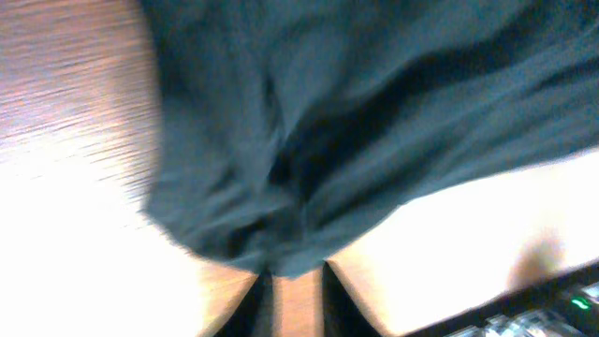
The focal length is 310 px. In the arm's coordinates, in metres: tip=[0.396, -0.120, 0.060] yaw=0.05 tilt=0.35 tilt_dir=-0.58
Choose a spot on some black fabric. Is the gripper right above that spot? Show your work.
Black fabric: at (348, 104)
Going straight down, the gripper lands at: (258, 156)
Gap right in the image ≈ 0.046 m
Gap up in the image ≈ 0.020 m
Image right, in the arm's axes = (cos(yaw), sin(yaw)) = (cos(0.05), sin(0.05)) = (0.999, 0.050)
Image up, in the arm's axes = (-sin(yaw), cos(yaw)) = (-0.050, 0.999)
Move = gap right × image right + gap up × image up = 0.046 × (0.999, 0.050) + 0.020 × (-0.050, 0.999) = (0.045, 0.022) m
Target = tip + move = (0.396, -0.120) + (0.045, 0.022) = (0.441, -0.098) m
Distance to move = √(0.045² + 0.022²) = 0.050 m
Lined up (within 0.02 m)? 0.050 ≥ 0.02, so no
